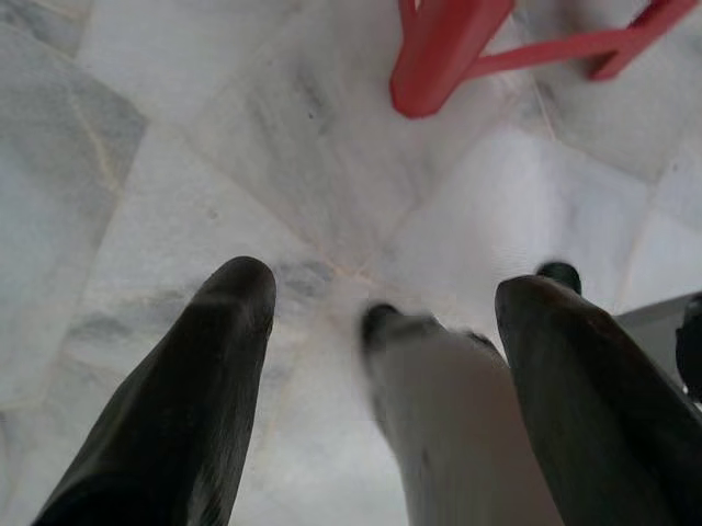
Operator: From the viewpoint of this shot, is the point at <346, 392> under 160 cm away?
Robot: Yes.
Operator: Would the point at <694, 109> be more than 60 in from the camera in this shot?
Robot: No.
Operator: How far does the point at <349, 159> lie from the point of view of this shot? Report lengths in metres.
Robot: 0.633 m.
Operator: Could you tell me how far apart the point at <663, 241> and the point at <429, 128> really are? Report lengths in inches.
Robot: 15.2 in.
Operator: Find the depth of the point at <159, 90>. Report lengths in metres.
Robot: 0.628 m.
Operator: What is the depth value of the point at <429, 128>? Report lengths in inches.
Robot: 25.0 in.
